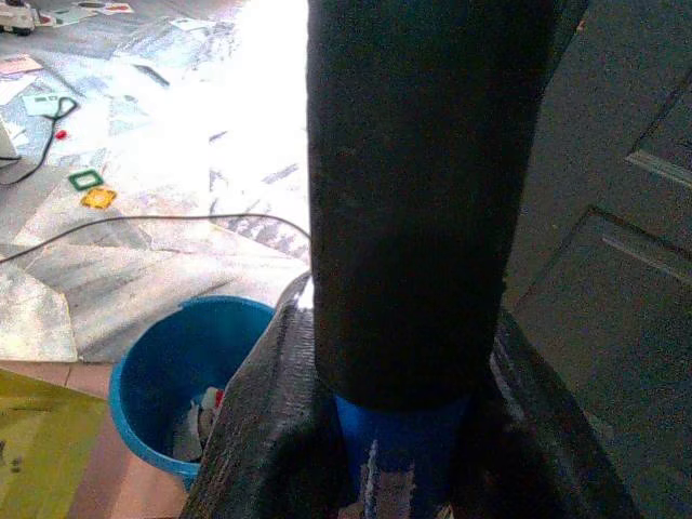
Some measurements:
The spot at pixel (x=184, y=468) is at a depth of 0.546 m.
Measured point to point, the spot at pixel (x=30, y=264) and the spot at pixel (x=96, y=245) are 0.134 m apart.
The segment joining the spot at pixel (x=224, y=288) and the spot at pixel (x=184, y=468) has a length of 0.512 m.
